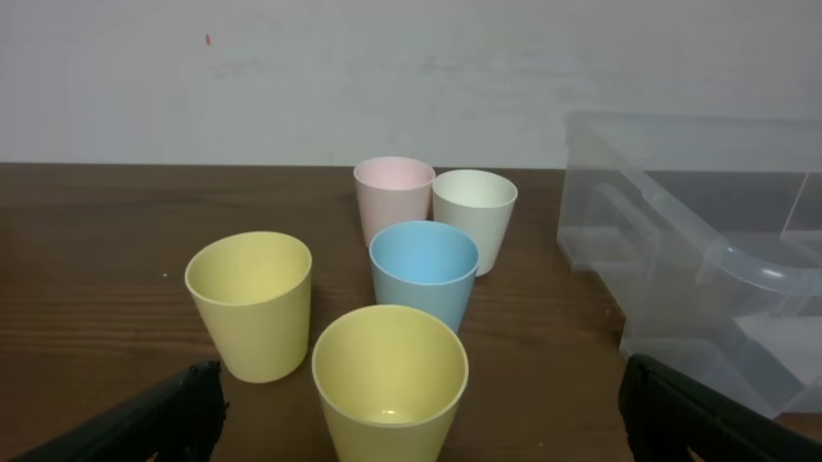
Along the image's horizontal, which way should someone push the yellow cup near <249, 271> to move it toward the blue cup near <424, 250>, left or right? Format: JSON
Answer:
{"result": "right"}
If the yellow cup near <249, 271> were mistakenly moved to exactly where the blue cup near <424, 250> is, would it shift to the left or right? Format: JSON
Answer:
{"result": "right"}
